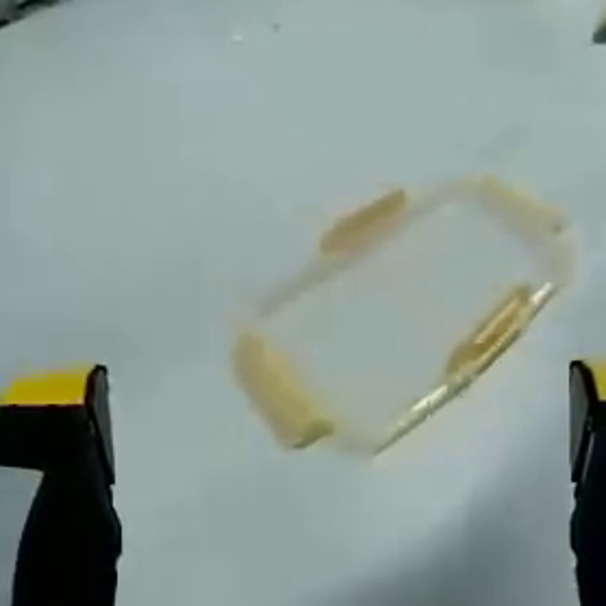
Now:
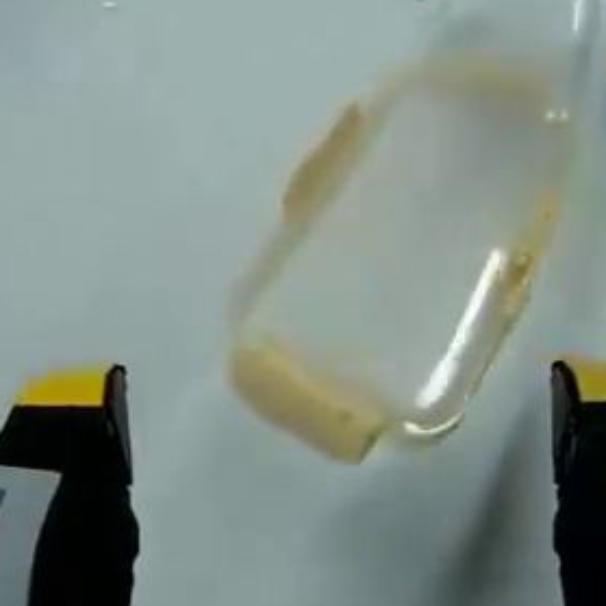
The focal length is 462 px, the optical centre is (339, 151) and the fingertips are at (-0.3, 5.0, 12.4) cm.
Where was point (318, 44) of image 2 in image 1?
[400, 132]
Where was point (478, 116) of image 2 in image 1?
[505, 231]
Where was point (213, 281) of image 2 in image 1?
[245, 286]
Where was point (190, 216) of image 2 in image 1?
[245, 232]
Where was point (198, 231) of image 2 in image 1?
[247, 245]
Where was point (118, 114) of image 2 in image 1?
[215, 131]
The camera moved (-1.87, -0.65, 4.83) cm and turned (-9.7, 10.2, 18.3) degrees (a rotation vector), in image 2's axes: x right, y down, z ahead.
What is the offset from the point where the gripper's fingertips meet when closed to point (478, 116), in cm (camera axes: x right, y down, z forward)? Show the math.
In image 1: (505, 231)
Lens distortion: too large to triangulate
Depth ~ 23.9 cm
Right of the camera ~ 7.4 cm
Down from the camera ~ -1.9 cm
From the fingertips = (right, down, depth) - fingertips = (7.4, -1.9, 23.9) - (-0.3, 5.0, 12.4) = (7.7, -6.9, 11.5) cm
Between the fingers? no
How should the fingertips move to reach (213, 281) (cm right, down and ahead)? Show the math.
In image 1: (245, 286)
Lens distortion: small
Without the rotation = (245, 286) rotated by (9.7, -10.2, -18.3) degrees = (198, 245)
Parallax in y = 245 - 281 = -36 px
Pixels from centre = 245 - 151 = 94 px
Depth = (focal length * move down - pixels from centre * move ahead) / parallax = (462 * (-0.65) - 94 * 4.83) / (-36) = (-300.3 - 454.02) / (-36) = -754.32 / (-36) = 21.0 cm
Right of the camera ~ -6.0 cm
Down from the camera ~ 6.2 cm
From the fingertips = (right, down, depth) - fingertips = (-6.0, 6.2, 21.0) - (-0.3, 5.0, 12.4) = (-5.7, 1.2, 8.6) cm
Between the fingers? no
